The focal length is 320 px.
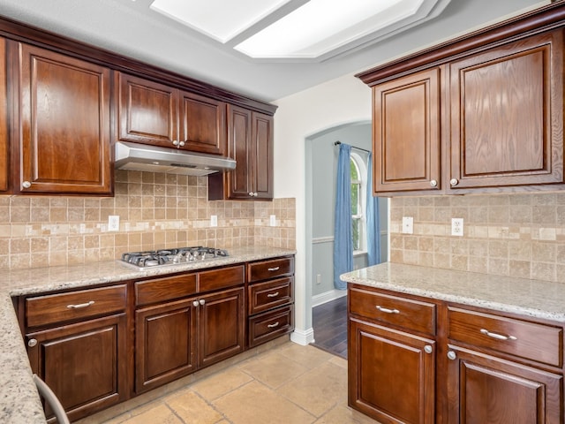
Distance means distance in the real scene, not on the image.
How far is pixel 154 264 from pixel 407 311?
1704 mm

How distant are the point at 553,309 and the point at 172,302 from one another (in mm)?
2179

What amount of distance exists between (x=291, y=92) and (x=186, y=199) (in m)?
1.50

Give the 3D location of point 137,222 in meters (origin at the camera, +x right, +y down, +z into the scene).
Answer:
(-1.26, 0.09, 2.72)

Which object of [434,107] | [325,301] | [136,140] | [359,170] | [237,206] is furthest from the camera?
[359,170]

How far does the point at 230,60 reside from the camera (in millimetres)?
2480

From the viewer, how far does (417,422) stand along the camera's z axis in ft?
5.60

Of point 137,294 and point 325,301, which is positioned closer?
point 137,294

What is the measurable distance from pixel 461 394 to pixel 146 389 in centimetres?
194

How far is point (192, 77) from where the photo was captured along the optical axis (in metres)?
2.78

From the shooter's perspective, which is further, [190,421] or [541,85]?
[190,421]

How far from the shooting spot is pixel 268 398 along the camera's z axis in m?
2.27

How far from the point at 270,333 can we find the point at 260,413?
920 mm

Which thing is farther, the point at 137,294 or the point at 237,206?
the point at 237,206

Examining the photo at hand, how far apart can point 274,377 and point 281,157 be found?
210cm

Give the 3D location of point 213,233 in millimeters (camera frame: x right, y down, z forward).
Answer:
(-720, 225, 3273)

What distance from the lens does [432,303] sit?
1.66 meters

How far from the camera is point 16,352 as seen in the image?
847 mm

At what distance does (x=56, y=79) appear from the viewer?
2037 mm

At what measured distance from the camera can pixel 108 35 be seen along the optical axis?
2104 mm

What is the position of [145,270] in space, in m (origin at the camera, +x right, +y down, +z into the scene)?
(-0.93, 0.40, 2.13)

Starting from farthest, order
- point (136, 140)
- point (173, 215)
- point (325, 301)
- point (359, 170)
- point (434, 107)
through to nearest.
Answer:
point (359, 170) > point (325, 301) > point (173, 215) > point (136, 140) > point (434, 107)

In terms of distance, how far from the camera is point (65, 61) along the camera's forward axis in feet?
6.78
